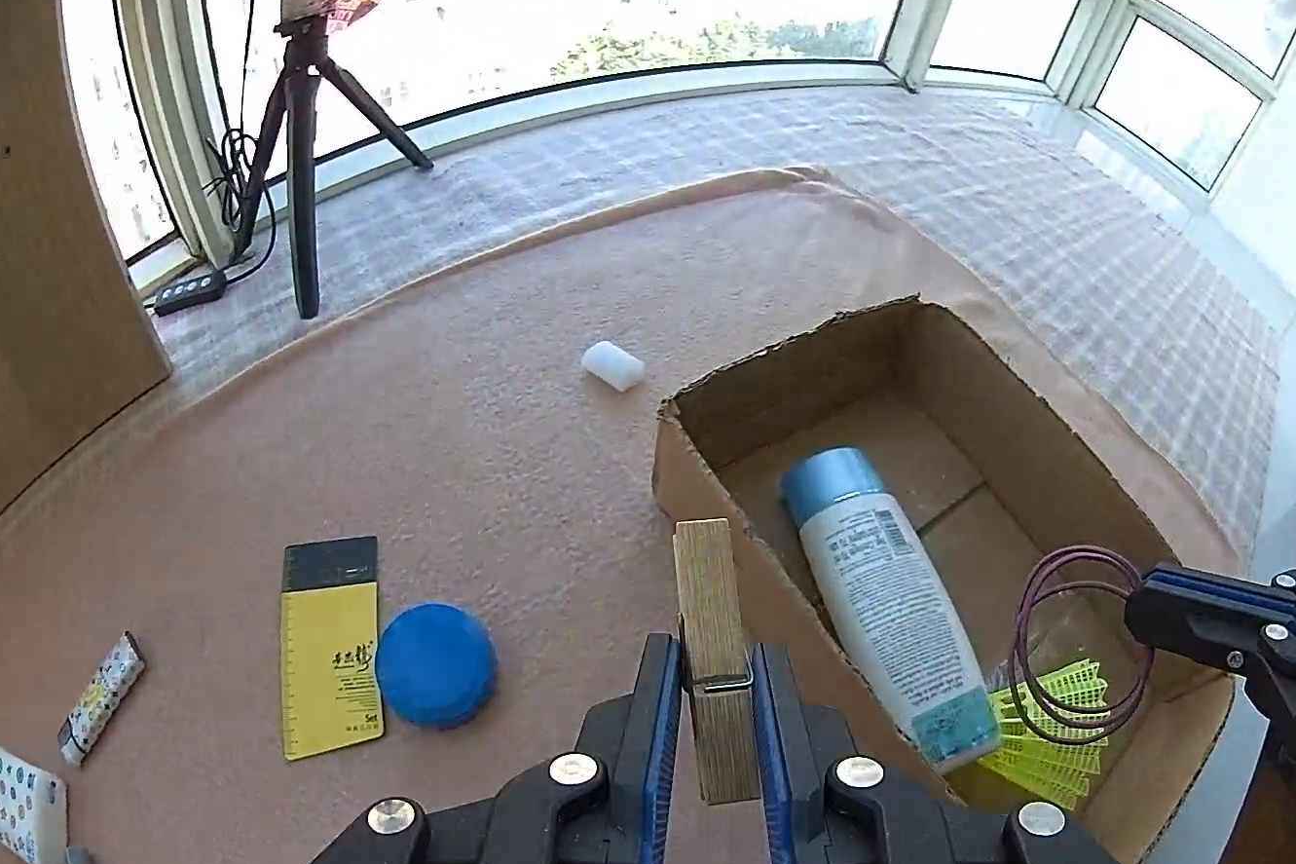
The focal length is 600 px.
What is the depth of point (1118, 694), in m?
0.245
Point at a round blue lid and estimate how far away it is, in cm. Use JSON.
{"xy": [435, 666], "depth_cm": 20.3}
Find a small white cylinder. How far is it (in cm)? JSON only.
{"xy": [612, 366], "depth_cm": 29.7}
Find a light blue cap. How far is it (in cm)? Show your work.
Location: (833, 484)
Edges: (783, 501), (870, 464)
Size in the image = sqrt((870 - 783)^2 + (501 - 464)^2) = 95 px
Physical size ≈ 4.1 cm
Depth = focal length * physical size / size in the image = 600 * 4.1 / 95 = 25.9 cm
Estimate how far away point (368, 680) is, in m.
0.204
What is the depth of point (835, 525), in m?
0.233
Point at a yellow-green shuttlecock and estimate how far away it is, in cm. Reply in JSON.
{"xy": [1054, 730], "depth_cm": 18.7}
